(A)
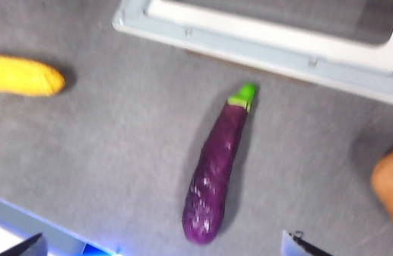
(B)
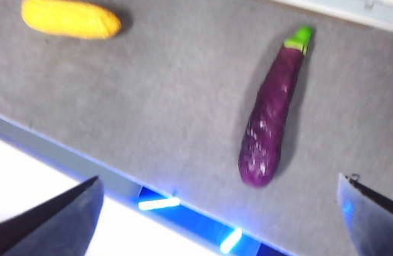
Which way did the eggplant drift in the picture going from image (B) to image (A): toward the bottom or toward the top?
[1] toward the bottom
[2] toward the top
1
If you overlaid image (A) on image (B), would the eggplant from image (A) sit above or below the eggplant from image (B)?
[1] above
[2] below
2
